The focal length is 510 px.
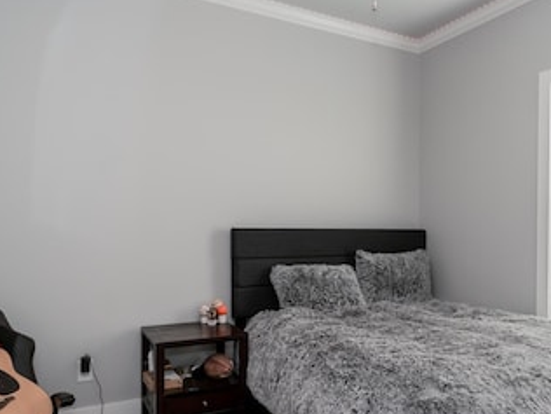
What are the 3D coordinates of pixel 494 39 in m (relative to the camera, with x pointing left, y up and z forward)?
(-1.55, 1.18, 3.46)

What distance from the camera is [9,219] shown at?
3030 millimetres

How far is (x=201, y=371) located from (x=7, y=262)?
47.1 inches

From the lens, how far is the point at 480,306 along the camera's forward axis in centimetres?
344

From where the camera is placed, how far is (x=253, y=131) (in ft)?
11.9

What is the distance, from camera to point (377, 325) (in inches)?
109

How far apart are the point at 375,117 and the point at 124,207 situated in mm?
2018

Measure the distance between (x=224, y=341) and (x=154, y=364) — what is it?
0.40 metres

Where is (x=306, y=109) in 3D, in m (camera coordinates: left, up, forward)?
(-0.25, 0.71, 3.79)

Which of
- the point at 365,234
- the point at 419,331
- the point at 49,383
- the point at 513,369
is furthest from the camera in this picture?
the point at 365,234

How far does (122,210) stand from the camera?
3.25m

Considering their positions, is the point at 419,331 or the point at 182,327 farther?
the point at 182,327

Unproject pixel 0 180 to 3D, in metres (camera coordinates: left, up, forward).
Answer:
(1.45, 0.13, 3.03)

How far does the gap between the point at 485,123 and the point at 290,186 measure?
1.48 m

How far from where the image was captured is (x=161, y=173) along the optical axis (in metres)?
3.35

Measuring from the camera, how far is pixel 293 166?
3729 mm

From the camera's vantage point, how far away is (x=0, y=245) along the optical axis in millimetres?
3006

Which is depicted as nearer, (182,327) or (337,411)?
(337,411)

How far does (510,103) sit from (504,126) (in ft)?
0.50

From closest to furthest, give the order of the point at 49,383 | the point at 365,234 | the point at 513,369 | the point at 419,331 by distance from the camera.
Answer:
the point at 513,369 < the point at 419,331 < the point at 49,383 < the point at 365,234

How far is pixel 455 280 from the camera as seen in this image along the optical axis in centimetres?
372

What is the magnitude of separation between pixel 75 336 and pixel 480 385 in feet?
7.71

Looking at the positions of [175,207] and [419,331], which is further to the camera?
[175,207]
